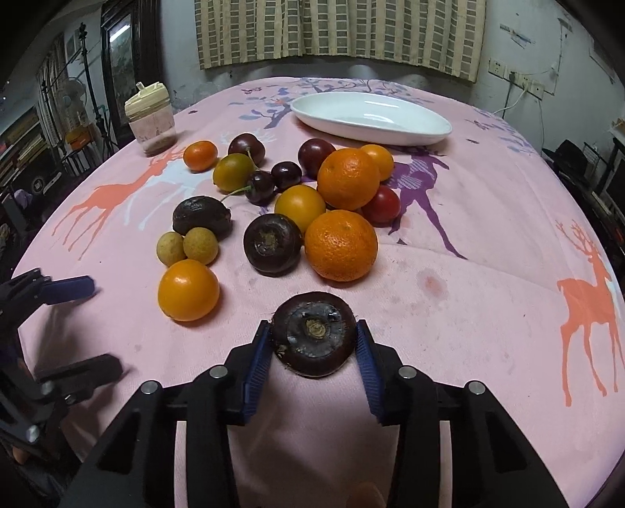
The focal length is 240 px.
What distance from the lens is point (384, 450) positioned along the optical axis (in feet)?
0.271

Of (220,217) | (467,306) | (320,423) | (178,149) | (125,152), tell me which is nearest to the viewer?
(320,423)

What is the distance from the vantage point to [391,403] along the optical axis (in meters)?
0.067

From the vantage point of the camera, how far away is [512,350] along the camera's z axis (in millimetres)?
107

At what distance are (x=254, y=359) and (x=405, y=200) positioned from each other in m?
0.186

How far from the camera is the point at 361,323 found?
0.376 ft

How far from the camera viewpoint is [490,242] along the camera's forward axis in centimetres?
16.8

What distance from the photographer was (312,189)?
0.162 metres

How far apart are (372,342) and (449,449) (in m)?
0.070

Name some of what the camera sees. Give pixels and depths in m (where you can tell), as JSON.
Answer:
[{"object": "yellow-orange fruit", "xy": [188, 289], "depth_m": 0.117}, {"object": "empty white oval plate", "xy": [410, 132], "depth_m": 0.231}, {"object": "small red tomato", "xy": [382, 205], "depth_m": 0.170}, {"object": "lidded plastic cup", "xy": [152, 119], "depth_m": 0.265}, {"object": "dark round water chestnut", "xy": [315, 339]}]

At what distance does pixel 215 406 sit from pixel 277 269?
0.305 ft

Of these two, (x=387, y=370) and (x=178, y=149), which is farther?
(x=178, y=149)

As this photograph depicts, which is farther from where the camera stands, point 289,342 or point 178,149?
point 178,149

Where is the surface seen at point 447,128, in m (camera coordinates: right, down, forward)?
(0.203, -0.210, 0.282)

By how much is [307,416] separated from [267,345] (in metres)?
0.039

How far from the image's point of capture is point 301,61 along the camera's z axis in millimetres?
882

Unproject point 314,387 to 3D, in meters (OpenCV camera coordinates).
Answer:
(0.000, 0.059, 0.107)

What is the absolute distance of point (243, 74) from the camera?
0.987 meters
